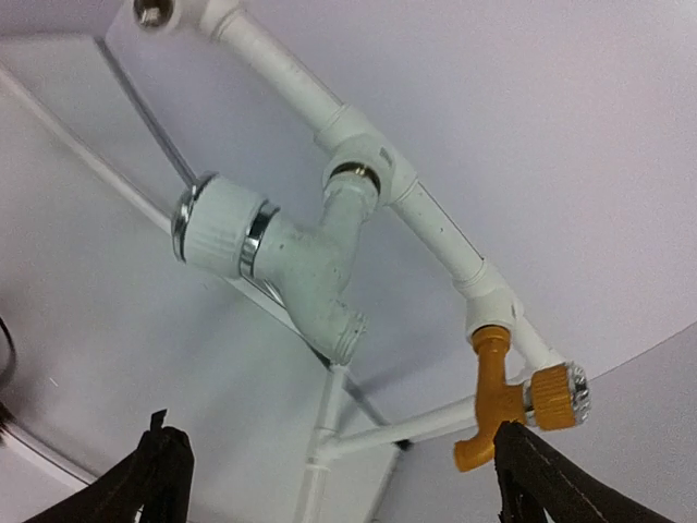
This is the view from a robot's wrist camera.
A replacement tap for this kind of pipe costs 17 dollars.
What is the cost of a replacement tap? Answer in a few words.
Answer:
17 dollars
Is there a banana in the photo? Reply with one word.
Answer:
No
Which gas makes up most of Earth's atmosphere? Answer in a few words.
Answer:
Nitrogen gas
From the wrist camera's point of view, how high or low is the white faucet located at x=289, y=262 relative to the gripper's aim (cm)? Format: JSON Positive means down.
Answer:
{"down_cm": -2.6}
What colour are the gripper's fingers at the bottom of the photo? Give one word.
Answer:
Black
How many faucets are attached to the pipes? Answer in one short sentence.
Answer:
There are two faucets.
